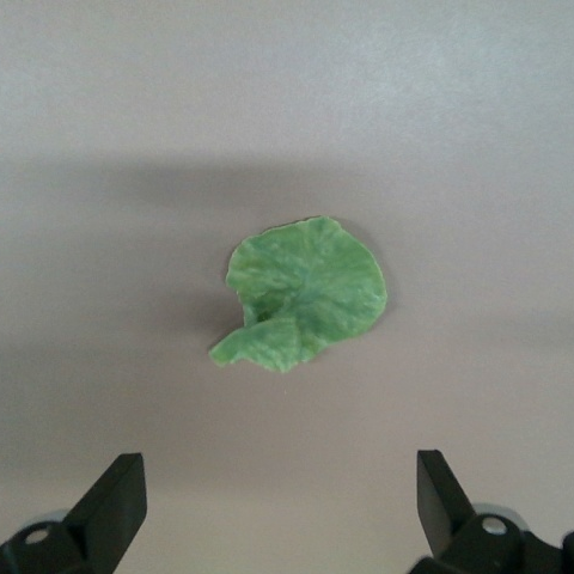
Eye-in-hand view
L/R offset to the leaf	0.9 centimetres to the right
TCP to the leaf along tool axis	18.6 centimetres
